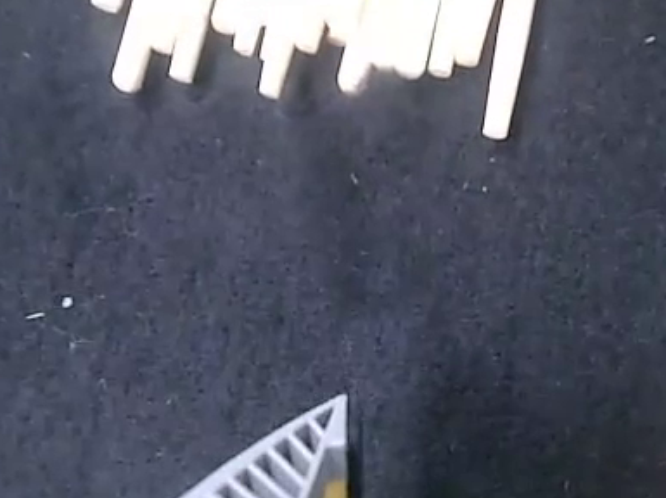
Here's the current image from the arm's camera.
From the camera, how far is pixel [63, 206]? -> 0.17 m.
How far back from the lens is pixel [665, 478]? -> 0.13 m.
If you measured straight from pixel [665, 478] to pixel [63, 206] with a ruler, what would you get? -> 0.13 m.
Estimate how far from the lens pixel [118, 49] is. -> 0.17 m.
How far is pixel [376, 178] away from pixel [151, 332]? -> 0.05 m.
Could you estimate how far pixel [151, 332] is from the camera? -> 0.16 m.
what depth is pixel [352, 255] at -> 0.15 m.
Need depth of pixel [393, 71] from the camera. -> 0.15 m.
